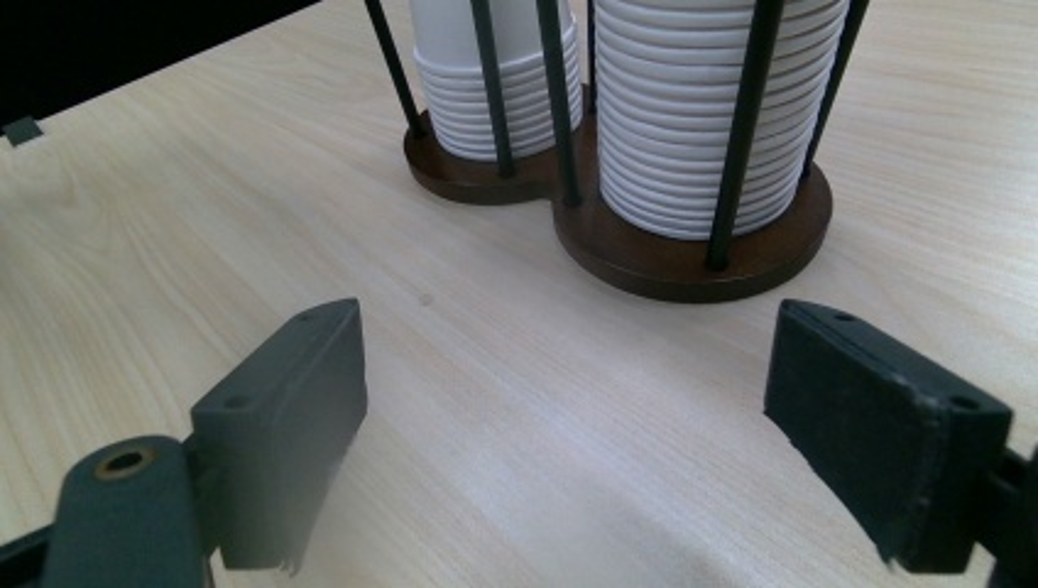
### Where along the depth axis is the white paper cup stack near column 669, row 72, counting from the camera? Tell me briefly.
I'd say 15.1 centimetres.

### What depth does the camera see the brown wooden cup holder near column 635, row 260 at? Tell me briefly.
About 19.0 centimetres.

